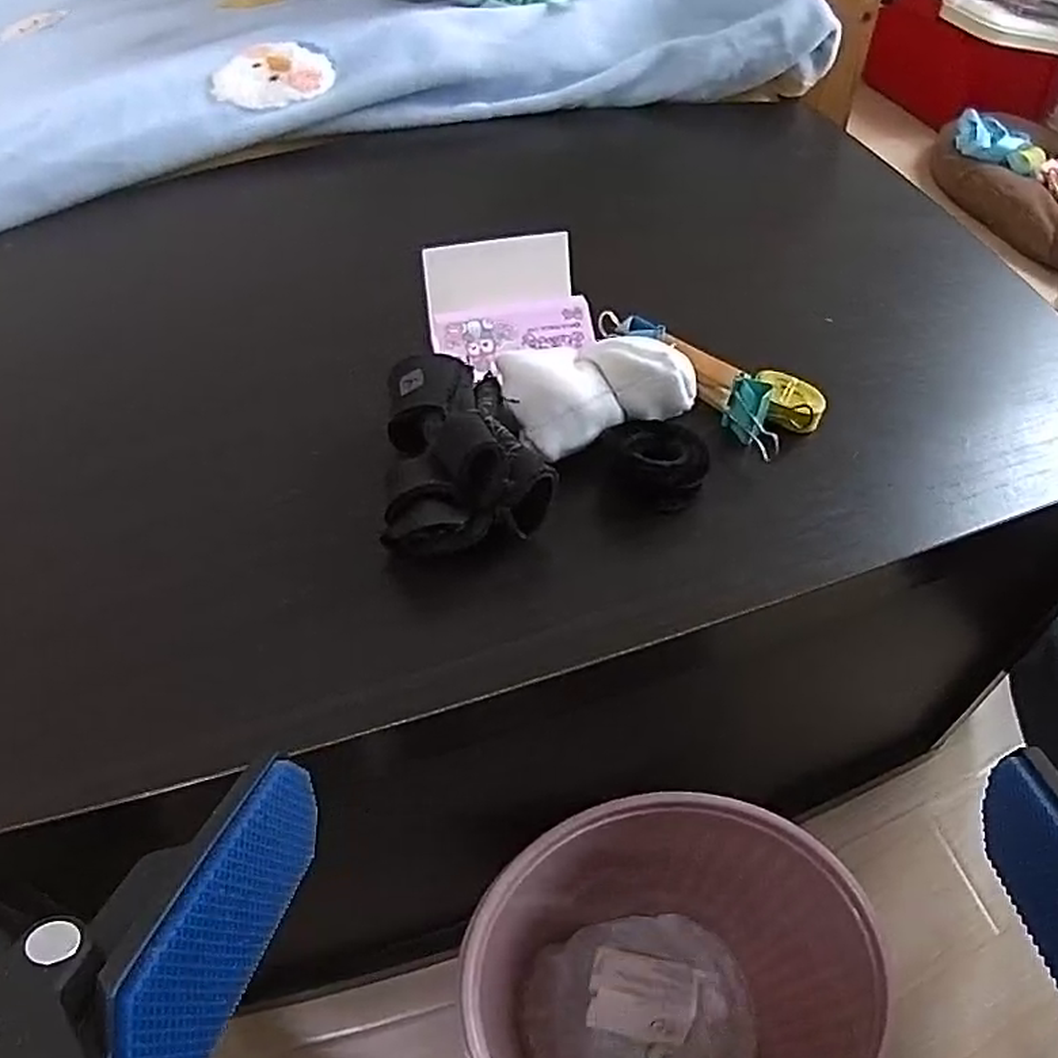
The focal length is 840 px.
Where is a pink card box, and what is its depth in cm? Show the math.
Location: (505, 322)
Opposite edges: (427, 314), (573, 293)
Span in the image = sqrt((573 - 427)^2 + (314 - 293)^2) = 148 px
Physical span ≈ 6.3 cm
Distance from the camera = focal length * physical span / span in the image = 840 * 6.3 / 148 = 35.8 cm
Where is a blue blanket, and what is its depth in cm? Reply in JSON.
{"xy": [30, 92], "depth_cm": 43.2}
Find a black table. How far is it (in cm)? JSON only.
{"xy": [166, 432], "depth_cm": 29.2}
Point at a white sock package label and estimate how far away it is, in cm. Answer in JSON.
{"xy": [640, 988], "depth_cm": 49.1}
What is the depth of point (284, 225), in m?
0.390
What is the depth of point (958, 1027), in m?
0.524
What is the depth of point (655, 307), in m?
0.373
